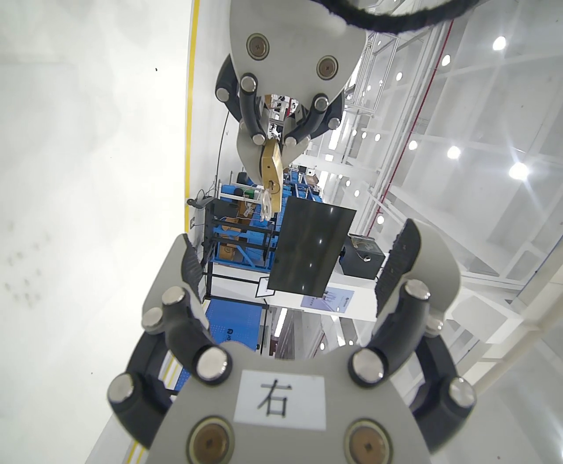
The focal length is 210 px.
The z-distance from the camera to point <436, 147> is 4.79 metres.
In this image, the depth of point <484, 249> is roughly 3.74 metres.
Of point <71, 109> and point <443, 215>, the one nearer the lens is point <71, 109>.
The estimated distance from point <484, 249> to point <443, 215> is 1.05 metres.
